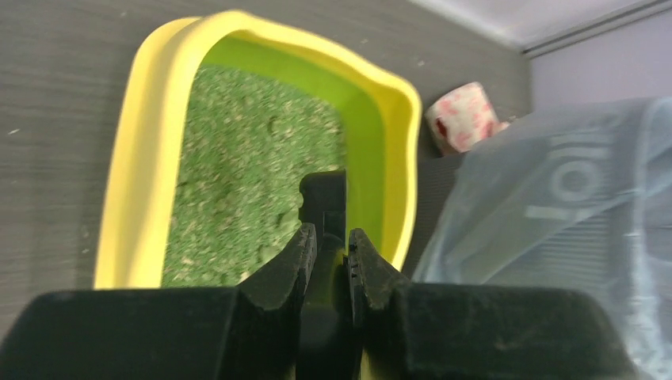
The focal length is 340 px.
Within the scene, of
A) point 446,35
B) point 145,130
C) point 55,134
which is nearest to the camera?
point 145,130

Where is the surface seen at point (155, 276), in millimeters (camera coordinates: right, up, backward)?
(-118, -56, -224)

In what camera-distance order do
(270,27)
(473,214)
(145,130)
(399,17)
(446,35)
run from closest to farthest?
1. (145,130)
2. (270,27)
3. (473,214)
4. (399,17)
5. (446,35)

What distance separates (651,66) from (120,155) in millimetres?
899

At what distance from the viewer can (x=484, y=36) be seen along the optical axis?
0.71 meters

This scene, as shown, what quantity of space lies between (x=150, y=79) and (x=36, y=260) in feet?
0.61

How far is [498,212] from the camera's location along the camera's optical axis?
0.36 meters

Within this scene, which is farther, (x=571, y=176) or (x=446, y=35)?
(x=446, y=35)

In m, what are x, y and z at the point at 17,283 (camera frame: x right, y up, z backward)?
(-0.262, -0.075, -0.279)

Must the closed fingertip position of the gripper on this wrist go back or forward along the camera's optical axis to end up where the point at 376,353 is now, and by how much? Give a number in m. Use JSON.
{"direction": "back", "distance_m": 0.094}

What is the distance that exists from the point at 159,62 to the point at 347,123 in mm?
243

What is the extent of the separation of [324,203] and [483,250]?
0.25m

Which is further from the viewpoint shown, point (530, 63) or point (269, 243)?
point (530, 63)

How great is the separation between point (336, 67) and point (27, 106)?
0.27 meters

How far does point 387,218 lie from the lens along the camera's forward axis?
388 mm

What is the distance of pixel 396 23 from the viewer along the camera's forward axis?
55.6 centimetres

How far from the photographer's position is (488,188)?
379mm

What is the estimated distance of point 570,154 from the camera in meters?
0.32

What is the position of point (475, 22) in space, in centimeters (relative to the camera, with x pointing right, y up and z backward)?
(28.7, 34.8, -69.6)

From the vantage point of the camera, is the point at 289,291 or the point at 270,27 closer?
the point at 289,291

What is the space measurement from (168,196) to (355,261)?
166 millimetres

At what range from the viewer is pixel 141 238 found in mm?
218

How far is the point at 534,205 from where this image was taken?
1.085 feet

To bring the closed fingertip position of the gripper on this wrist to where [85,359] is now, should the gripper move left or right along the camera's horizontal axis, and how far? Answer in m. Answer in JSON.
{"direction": "left", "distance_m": 0.021}

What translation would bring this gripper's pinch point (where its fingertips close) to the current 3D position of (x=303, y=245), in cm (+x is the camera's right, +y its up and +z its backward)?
(-0.8, 0.0, 3.5)

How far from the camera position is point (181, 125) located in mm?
226

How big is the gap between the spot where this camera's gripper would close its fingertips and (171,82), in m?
0.16
